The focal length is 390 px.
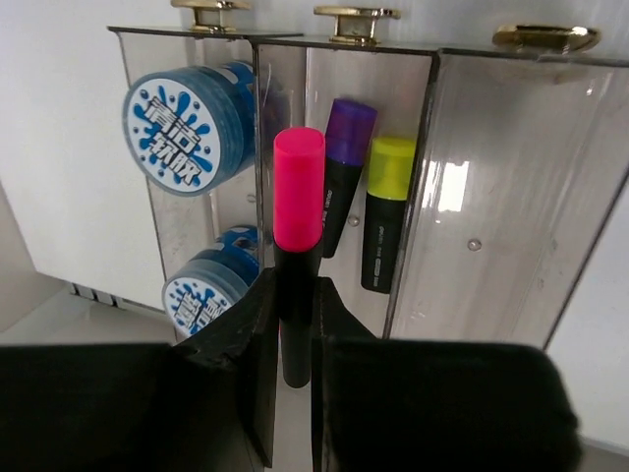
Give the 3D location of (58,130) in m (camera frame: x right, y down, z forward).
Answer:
(-0.217, -0.093, 0.324)

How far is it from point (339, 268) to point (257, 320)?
0.628ft

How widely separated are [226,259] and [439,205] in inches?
5.53

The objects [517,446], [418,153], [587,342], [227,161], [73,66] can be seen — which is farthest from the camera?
[73,66]

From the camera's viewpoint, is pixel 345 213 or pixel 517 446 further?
pixel 345 213

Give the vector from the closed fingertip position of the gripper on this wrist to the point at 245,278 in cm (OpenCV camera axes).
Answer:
(-3.9, 0.9, 10.1)

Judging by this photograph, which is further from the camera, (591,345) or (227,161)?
(591,345)

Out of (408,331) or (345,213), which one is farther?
(408,331)

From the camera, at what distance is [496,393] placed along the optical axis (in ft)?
0.104

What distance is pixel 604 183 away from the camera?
0.660 ft

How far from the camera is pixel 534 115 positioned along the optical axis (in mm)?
198

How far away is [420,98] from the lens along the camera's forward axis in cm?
21.3

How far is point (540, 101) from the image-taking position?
0.194 metres

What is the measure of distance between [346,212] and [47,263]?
0.363 metres

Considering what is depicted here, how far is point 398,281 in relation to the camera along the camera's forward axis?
204 mm

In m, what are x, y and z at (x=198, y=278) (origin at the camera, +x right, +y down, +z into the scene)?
(-0.072, 0.024, 0.240)

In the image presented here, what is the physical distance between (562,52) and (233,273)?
0.203m

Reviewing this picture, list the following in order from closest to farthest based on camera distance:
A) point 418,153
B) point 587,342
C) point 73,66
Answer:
point 418,153 → point 587,342 → point 73,66

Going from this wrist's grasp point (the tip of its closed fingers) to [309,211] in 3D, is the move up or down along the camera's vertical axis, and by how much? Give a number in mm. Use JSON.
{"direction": "up", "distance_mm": 25}

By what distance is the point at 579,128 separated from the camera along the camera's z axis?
193mm

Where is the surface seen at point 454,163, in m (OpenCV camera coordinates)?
(0.081, -0.044, 0.222)

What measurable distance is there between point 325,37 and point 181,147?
0.092 metres

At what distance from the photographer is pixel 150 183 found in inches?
9.12

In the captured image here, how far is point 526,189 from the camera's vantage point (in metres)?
0.215

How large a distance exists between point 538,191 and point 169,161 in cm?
20.3

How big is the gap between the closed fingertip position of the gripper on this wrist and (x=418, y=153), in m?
0.076

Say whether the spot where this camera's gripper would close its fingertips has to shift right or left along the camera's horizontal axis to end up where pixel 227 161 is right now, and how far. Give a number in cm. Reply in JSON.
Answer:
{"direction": "left", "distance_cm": 3.8}
